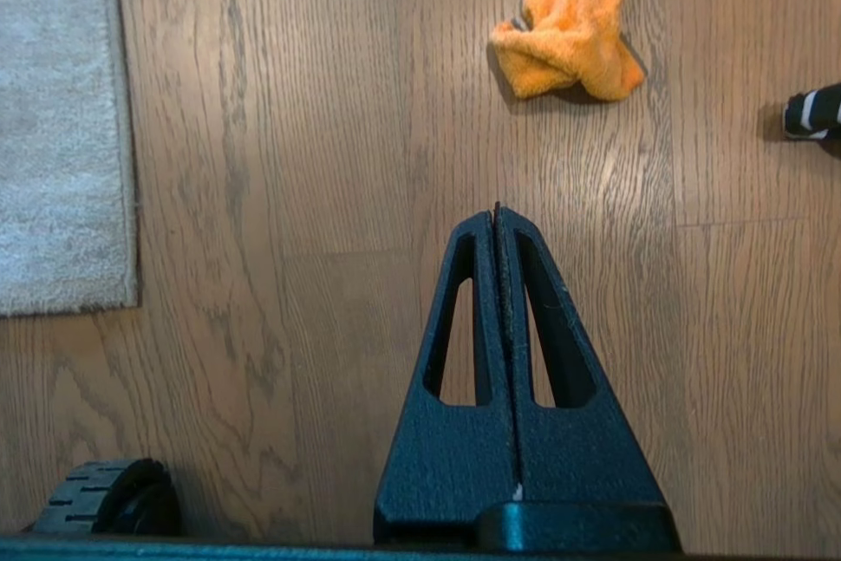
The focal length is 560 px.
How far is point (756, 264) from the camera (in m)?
0.527
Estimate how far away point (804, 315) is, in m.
0.527
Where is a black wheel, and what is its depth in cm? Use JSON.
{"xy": [109, 495], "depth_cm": 45.7}
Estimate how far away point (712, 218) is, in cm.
52.6
